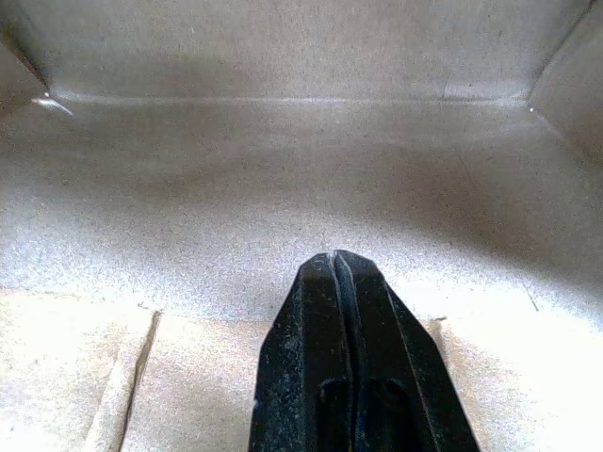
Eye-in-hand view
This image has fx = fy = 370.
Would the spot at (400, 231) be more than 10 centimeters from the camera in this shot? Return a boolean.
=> True
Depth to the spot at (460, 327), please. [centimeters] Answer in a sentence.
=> From the look of it, the spot at (460, 327) is 12.0 centimeters from the camera.
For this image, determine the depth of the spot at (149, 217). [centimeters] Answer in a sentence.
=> The distance between the lens and the spot at (149, 217) is 16.7 centimeters.
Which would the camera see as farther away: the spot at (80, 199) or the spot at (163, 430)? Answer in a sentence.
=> Checking the spot at (80, 199) against the spot at (163, 430), the farther from the camera turns out to be the spot at (80, 199).
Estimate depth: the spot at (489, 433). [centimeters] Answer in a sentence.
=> The spot at (489, 433) appears at a camera distance of 9.5 centimeters.
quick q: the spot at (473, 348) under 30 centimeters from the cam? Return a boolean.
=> True
